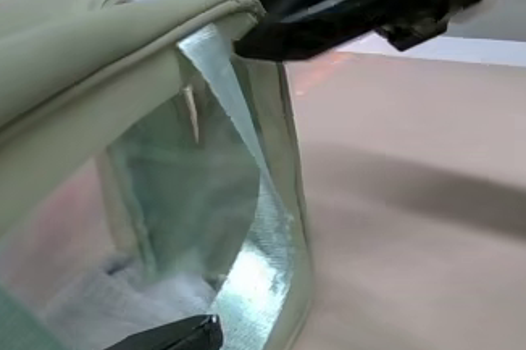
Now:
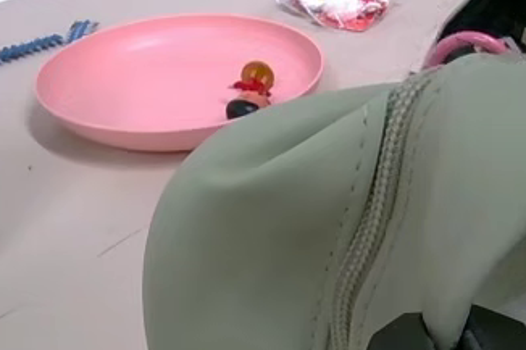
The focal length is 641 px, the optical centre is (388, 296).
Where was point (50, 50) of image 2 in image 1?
out of view
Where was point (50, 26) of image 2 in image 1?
out of view
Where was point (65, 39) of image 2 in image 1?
out of view
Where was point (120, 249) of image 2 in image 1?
out of view
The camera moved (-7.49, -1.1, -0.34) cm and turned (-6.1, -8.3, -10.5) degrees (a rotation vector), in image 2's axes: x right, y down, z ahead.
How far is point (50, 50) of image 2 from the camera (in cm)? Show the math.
Match in image 1: out of view, so can't triangulate
Depth by eye ≈ 51.1 cm
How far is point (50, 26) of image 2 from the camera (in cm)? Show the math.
Match in image 1: out of view, so can't triangulate
Depth by eye ≈ 55.7 cm
